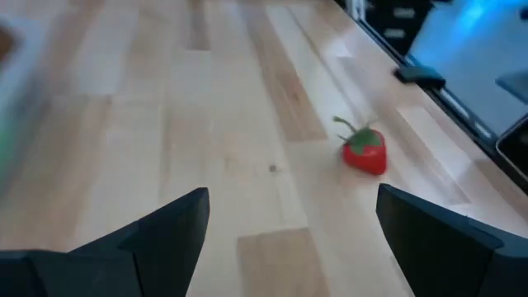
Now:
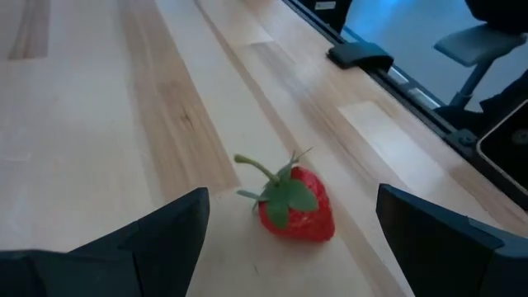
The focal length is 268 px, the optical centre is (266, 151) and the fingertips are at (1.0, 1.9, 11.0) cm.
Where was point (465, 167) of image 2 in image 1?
[488, 162]
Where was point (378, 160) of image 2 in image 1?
[421, 144]
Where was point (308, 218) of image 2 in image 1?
[375, 152]
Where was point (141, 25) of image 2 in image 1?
[261, 35]
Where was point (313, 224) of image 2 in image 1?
[377, 156]
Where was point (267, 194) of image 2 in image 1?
[352, 139]
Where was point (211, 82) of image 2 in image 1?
[310, 78]
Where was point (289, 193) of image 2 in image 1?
[366, 139]
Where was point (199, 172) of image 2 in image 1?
[305, 126]
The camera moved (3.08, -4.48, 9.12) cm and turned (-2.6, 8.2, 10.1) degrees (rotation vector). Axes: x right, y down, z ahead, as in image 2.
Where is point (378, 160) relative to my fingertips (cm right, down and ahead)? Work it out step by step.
In image 1: (421, 144)
Lens distortion: small
Corrected for the turn = (421, 144) rotated by (2.6, -8.2, -10.1) degrees = (370, 111)
Parallax in y = 111 - 160 = -49 px
Pixels from centre = 111 - 151 = -40 px
Depth = (focal length * move down - pixels from centre * move ahead) / parallax = (268 * (-4.48) - (-40) * 9.12) / (-49) = (-1200.64 - (-364.8)) / (-49) = -835.84 / (-49) = 17.1 cm
Right of the camera = (x - centre x) * depth / focal length = (378 - 266) * 17.1 / 268 = 7.1 cm
Down from the camera = (y - centre y) * depth / focal length = (160 - 151) * 17.1 / 268 = 0.6 cm
Offset = (right, down, depth) - fingertips = (7.1, 0.6, 17.1) - (1.0, 1.9, 11.0) = (6.1, -1.3, 6.1) cm
Would the fingertips close on that exact spot? no
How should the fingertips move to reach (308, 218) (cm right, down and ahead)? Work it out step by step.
In image 1: (375, 152)
Lens distortion: small
Corrected for the turn = (375, 152) rotated by (2.6, -8.2, -10.1) degrees = (330, 125)
Parallax in y = 125 - 218 = -93 px
Pixels from centre = 125 - 151 = -26 px
Depth = (focal length * move down - pixels from centre * move ahead) / parallax = (268 * (-4.48) - (-26) * 9.12) / (-93) = (-1200.64 - (-237.12)) / (-93) = -963.52 / (-93) = 10.4 cm
Right of the camera = (x - centre x) * depth / focal length = (308 - 266) * 10.4 / 268 = 1.6 cm
Down from the camera = (y - centre y) * depth / focal length = (218 - 151) * 10.4 / 268 = 2.6 cm
Offset = (right, down, depth) - fingertips = (1.6, 2.6, 10.4) - (1.0, 1.9, 11.0) = (0.6, 0.7, -0.6) cm
Would the fingertips close on that exact spot? yes
